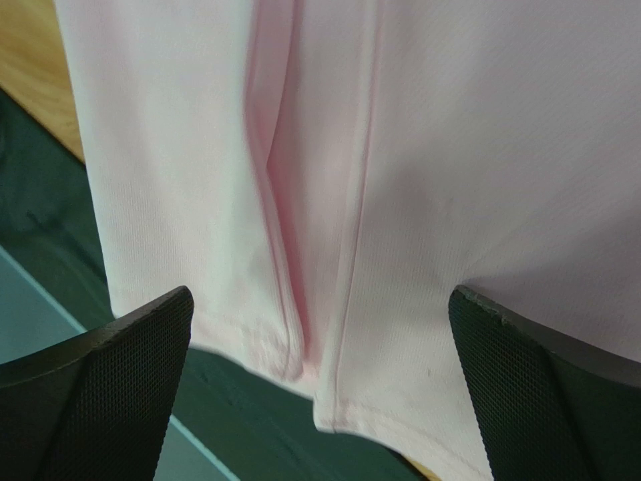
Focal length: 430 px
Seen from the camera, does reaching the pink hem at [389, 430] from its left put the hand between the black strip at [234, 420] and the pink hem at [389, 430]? Yes
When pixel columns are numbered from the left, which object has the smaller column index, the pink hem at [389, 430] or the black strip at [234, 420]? The black strip
